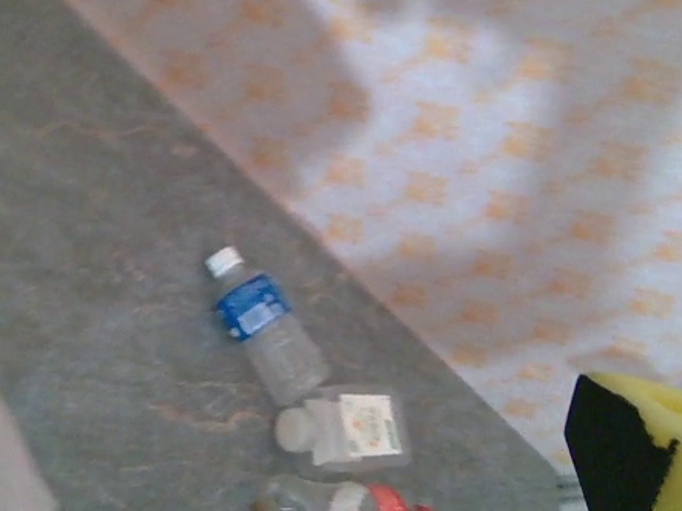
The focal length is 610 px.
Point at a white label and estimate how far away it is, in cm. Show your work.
Pixel: (368, 423)
Opposite edges: (363, 395), (376, 455)
Size in the image = √((376 − 363)² + (455 − 395)²) = 61 px
Real size ≈ 6.0 cm
Depth = focal length × real size / size in the image = 610 × 6.0 / 61 = 60.0 cm
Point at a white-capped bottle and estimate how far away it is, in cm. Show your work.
Pixel: (255, 309)
Opposite edges: (216, 252), (306, 392)
Size in the image = √((306 − 216)² + (392 − 252)²) = 166 px
Real size ≈ 16.1 cm
Depth = focal length × real size / size in the image = 610 × 16.1 / 166 = 59.2 cm
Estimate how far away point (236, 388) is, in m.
0.596
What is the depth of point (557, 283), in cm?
74.5
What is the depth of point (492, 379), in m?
0.891
